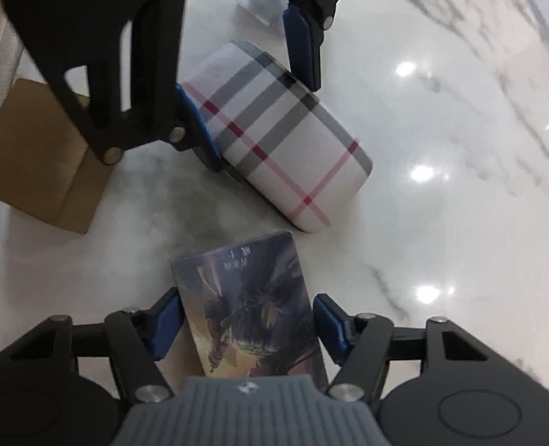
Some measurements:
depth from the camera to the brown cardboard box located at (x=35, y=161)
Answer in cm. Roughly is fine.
Close to 11 cm.
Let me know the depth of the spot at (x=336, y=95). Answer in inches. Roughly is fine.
Roughly 8 in.
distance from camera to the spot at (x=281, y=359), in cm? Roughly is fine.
Depth: 12 cm.
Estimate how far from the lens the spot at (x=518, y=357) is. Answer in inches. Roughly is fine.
Somewhere near 8 in.
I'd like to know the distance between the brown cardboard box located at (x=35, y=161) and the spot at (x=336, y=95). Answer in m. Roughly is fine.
0.17 m
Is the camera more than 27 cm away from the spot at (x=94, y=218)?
Nope
